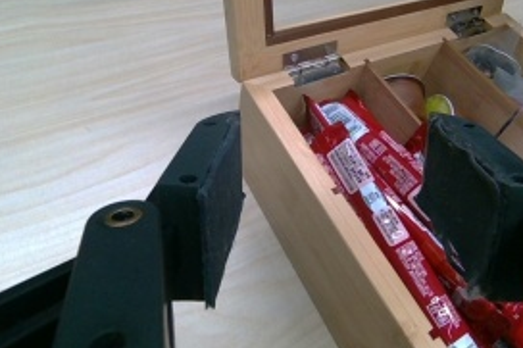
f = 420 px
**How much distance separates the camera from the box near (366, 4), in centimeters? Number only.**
26.3

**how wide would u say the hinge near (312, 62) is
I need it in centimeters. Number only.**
1.8

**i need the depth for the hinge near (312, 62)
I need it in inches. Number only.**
9.8

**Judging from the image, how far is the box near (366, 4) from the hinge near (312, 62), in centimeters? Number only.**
5.4

